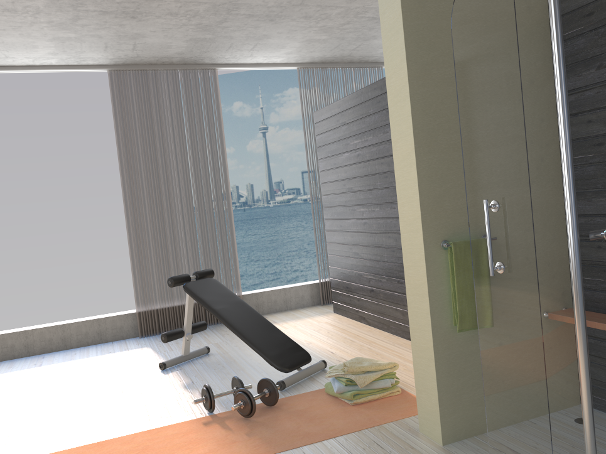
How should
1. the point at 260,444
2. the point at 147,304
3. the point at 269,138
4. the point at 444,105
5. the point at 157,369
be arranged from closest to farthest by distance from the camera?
1. the point at 444,105
2. the point at 260,444
3. the point at 157,369
4. the point at 147,304
5. the point at 269,138

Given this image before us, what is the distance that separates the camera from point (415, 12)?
102 inches

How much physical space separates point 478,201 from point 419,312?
711 millimetres

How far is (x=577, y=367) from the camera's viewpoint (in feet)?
6.14

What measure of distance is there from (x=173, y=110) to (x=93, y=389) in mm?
2945

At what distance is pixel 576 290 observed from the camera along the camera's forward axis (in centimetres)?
184

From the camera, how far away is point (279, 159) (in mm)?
35554

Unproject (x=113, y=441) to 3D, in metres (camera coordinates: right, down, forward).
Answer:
(-1.06, 1.20, 3.13)

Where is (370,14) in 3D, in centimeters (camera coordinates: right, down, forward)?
(58, -183, 481)

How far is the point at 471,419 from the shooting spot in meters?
2.71

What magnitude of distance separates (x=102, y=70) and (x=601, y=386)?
5.24 meters

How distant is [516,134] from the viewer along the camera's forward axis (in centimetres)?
201

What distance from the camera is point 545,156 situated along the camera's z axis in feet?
6.21

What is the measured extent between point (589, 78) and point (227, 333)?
4320mm

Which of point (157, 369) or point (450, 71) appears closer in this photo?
point (450, 71)

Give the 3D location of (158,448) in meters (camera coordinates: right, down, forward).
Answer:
(-0.77, 1.18, 2.96)

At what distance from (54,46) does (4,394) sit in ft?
9.44

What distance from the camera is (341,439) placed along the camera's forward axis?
2.85m

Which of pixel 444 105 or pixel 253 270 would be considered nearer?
pixel 444 105

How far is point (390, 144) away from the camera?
4487 millimetres

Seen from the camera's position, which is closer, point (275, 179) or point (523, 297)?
point (523, 297)

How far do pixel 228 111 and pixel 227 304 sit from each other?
32905mm

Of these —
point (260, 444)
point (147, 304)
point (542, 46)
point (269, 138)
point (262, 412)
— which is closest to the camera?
point (542, 46)
